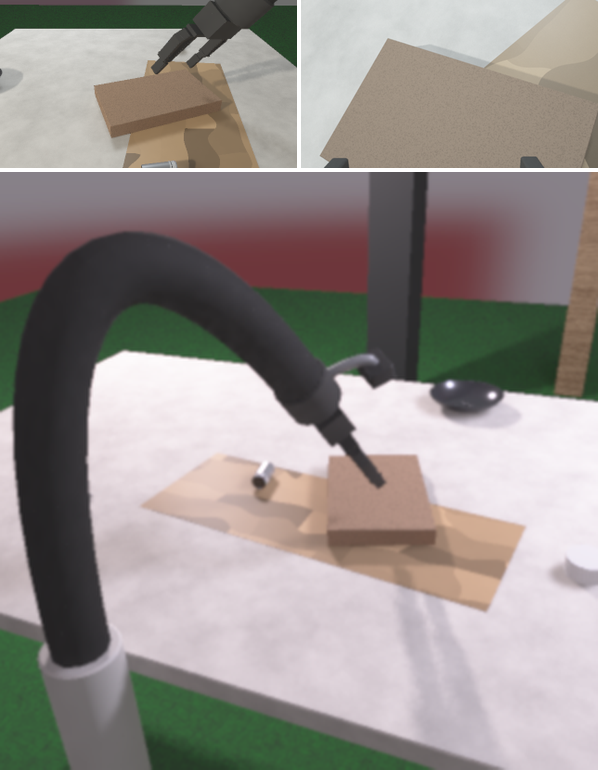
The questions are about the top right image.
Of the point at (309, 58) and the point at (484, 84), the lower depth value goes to the point at (484, 84).
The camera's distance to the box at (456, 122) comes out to 21.2 cm.
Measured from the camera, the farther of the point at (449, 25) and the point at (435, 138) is the point at (449, 25).
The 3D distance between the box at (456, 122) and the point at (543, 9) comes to 16.8 cm.
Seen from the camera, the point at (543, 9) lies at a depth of 26.3 cm.
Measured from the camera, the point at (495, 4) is 28.3 cm away.
